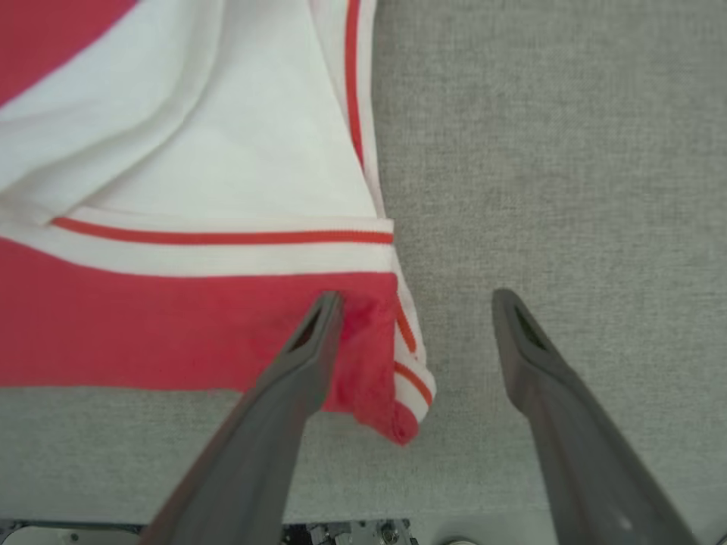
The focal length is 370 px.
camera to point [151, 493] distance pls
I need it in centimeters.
Approx. 14.2 centimeters.
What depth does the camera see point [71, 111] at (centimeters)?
Approx. 11.0 centimeters.
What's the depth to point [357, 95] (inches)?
Approx. 4.2 inches.
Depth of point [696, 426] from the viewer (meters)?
Approx. 0.127 meters.
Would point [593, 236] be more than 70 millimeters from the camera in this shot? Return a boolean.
True
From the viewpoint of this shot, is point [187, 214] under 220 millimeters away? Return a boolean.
True
